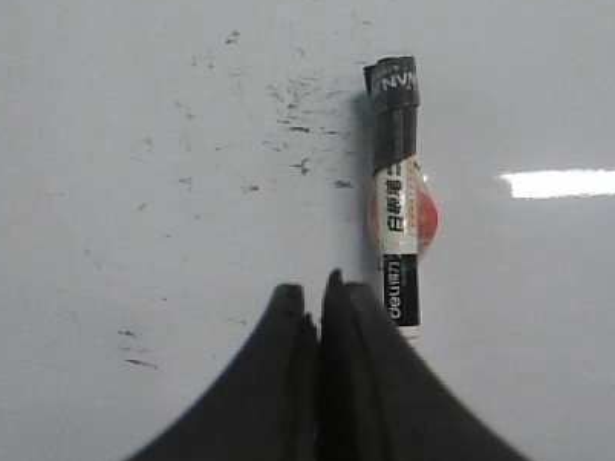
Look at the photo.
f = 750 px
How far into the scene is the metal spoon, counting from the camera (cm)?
I can't tell, because I don't see any metal spoon.
